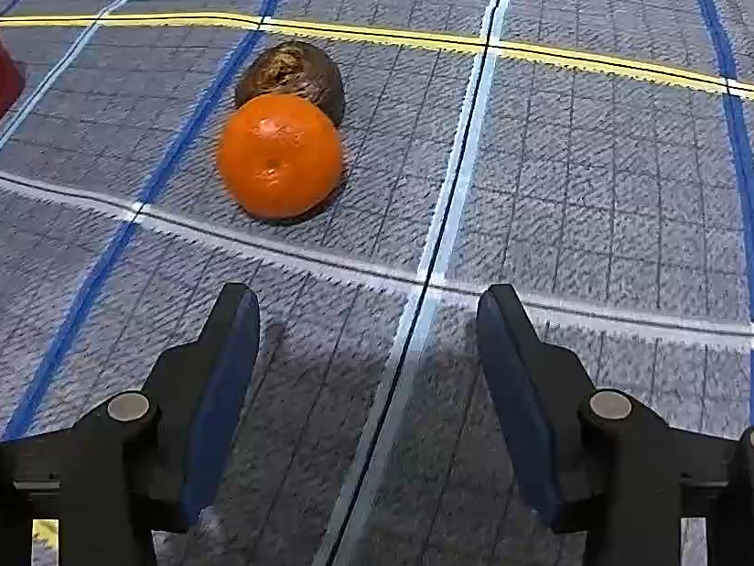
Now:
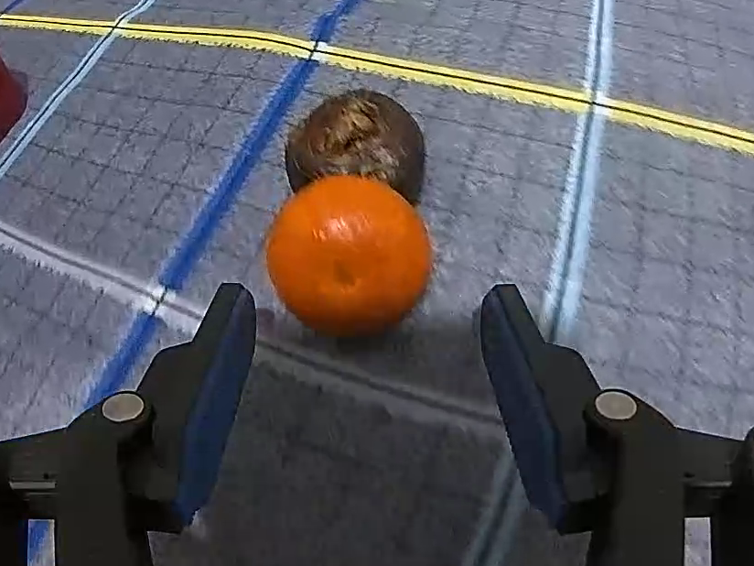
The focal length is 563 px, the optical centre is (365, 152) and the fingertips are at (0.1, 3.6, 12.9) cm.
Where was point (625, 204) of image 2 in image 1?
[512, 118]
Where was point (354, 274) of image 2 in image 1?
[280, 161]
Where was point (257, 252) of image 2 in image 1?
[214, 169]
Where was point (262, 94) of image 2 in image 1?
[219, 59]
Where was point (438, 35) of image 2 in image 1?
[361, 3]
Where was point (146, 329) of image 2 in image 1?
[127, 232]
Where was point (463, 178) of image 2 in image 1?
[376, 106]
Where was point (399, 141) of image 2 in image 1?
[320, 76]
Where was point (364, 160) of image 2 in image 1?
[291, 88]
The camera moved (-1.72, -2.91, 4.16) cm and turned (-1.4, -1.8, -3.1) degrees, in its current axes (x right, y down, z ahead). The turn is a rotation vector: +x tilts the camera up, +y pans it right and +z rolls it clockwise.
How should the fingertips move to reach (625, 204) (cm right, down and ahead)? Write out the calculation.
Match in image 1: (512, 118)
Lens distortion: too large to triangulate
Estimated depth ≈ 15.2 cm
Right of the camera ≈ 7.6 cm
Down from the camera ≈ 1.5 cm
Offset = (right, down, depth) - fingertips = (7.6, 1.5, 15.2) - (0.1, 3.6, 12.9) = (7.5, -2.1, 2.3) cm
Would the fingertips close on that exact spot? no
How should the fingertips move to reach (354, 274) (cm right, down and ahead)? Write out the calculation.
Match in image 1: (280, 161)
Lens distortion: small
Without the rotation = (280, 161) rotated by (1.4, 1.8, 3.1) degrees = (298, 143)
Disparity in y = 143 - 274 = -131 px
Pixels from centre = 143 - 152 = -9 px
Depth = (focal length * move down - pixels from centre * move ahead) / disparity = (563 * (-2.91) - (-9) * 4.16) / (-131) = (-1638.33 - (-37.44)) / (-131) = -1600.89 / (-131) = 12.2 cm
Right of the camera = (x - centre x) * depth / focal length = (354 - 365) * 12.2 / 563 = -0.2 cm
Down from the camera = (y - centre y) * depth / focal length = (274 - 152) * 12.2 / 563 = 2.6 cm
Offset = (right, down, depth) - fingertips = (-0.2, 2.6, 12.2) - (0.1, 3.6, 12.9) = (-0.3, -1.0, -0.7) cm
Would the fingertips close on that exact spot? maybe
